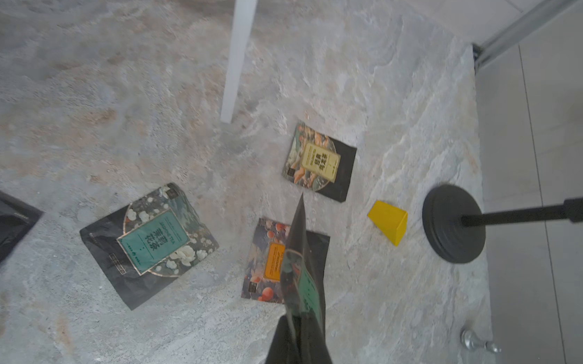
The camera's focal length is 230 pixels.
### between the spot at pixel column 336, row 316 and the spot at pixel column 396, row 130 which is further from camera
The spot at pixel column 396, row 130.

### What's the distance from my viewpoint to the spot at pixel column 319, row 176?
30.3 cm.

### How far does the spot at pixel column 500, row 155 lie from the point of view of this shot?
40.8 cm.

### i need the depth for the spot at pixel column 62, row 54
24.9 cm.

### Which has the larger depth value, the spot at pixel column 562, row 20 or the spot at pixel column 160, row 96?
The spot at pixel column 562, row 20.

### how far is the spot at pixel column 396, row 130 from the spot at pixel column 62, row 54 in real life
42.3 cm.

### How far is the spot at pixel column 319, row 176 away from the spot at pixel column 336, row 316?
15.6 cm.

